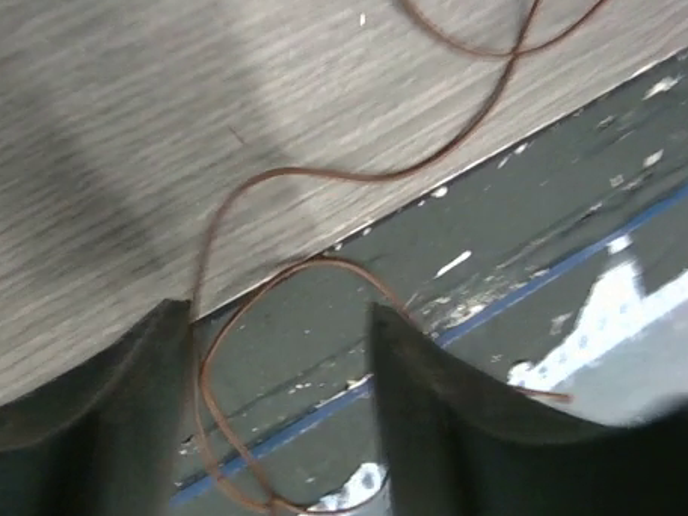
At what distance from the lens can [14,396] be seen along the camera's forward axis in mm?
150

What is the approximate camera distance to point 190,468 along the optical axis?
0.631 ft

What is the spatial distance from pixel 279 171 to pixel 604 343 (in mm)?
186

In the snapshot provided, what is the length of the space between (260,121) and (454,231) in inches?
3.16

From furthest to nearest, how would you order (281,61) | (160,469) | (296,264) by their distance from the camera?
(296,264) > (281,61) > (160,469)

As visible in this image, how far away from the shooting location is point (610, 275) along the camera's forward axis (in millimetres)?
248

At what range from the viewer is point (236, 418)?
0.19 meters

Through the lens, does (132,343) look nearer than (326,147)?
Yes

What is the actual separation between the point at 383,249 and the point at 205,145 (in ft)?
0.22

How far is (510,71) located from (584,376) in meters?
0.16

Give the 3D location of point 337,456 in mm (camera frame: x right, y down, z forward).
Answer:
(-3, 74, 223)

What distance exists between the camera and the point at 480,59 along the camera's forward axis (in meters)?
0.17

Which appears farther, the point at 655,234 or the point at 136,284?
the point at 655,234

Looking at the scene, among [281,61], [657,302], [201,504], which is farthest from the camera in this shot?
[657,302]

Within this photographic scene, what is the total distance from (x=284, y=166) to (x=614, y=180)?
0.13m

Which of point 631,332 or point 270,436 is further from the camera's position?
point 631,332

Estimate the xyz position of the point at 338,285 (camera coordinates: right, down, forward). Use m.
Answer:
(-0.002, 0.009, 0.185)

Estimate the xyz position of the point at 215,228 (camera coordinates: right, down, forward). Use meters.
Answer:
(-0.034, -0.008, 0.154)

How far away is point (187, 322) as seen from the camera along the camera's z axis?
5.34 inches

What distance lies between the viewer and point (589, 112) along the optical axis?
19.9 centimetres

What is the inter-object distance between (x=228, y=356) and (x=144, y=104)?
0.08 metres

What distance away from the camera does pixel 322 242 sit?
173mm

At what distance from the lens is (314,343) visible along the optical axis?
0.19 m
